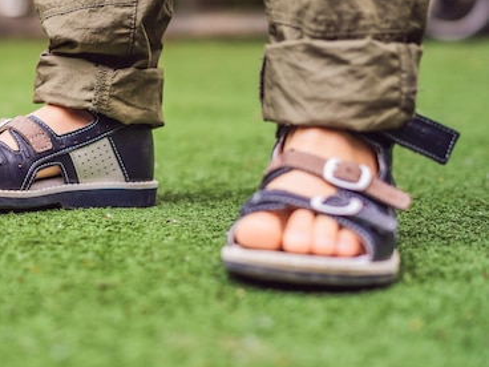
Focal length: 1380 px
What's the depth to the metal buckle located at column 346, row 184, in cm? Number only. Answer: 68.6
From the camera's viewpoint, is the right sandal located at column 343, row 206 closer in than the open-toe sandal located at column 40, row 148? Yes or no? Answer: Yes
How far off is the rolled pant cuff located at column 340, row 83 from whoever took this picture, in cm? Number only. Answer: 69.1
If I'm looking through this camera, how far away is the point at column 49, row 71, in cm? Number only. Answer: 84.8
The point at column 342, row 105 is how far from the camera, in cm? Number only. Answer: 69.1
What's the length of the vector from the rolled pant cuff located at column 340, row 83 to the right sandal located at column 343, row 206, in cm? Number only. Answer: 6.2
